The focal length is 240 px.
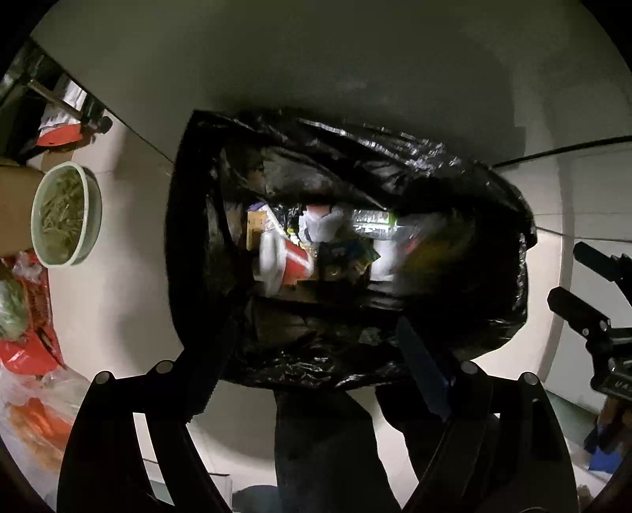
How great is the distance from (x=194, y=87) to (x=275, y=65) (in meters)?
0.057

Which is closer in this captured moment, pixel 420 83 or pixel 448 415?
pixel 448 415

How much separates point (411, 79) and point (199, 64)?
0.382 ft

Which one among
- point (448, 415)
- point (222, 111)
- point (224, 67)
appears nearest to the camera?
point (448, 415)

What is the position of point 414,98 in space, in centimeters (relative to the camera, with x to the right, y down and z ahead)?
(6.0, -9.7, 11.8)

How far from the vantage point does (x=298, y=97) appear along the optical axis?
0.132 m

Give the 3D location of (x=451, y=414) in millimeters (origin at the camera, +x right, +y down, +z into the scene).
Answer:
(42, 49, 55)

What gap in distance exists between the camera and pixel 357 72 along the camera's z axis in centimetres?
10.2

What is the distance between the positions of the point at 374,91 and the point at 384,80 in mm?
14

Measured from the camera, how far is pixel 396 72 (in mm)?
96

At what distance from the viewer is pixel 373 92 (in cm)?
12.0

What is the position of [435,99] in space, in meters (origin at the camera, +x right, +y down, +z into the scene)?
(0.073, -0.096, 0.114)

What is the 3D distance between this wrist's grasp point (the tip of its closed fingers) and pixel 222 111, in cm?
15.6

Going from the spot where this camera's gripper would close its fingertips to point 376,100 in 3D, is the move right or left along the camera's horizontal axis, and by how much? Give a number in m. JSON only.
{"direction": "right", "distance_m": 0.038}

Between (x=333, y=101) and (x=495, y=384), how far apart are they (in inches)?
6.83

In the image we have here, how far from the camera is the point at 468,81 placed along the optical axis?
0.086 m

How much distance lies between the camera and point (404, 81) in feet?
0.341

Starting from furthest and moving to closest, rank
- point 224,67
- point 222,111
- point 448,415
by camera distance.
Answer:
point 222,111 > point 224,67 > point 448,415

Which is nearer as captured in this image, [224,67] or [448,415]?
[448,415]

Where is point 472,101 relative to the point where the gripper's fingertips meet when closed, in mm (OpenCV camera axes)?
(95, -130, -28)

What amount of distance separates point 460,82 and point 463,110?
32mm

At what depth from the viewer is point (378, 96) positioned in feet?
0.405

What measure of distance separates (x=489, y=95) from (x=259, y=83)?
0.451 ft

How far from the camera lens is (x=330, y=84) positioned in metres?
0.117

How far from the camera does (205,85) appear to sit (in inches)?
4.36
